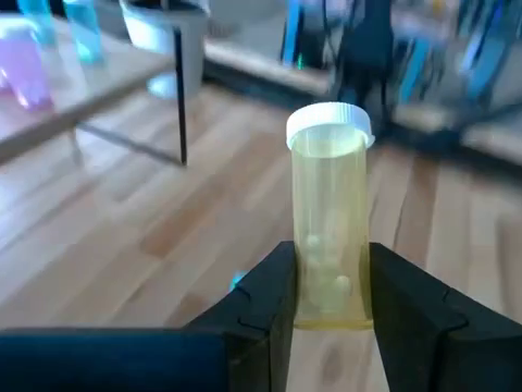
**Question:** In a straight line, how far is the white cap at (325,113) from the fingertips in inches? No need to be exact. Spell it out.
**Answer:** two inches

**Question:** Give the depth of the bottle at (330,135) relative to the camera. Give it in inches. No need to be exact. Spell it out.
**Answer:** four inches

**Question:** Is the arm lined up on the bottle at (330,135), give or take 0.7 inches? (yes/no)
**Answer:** no

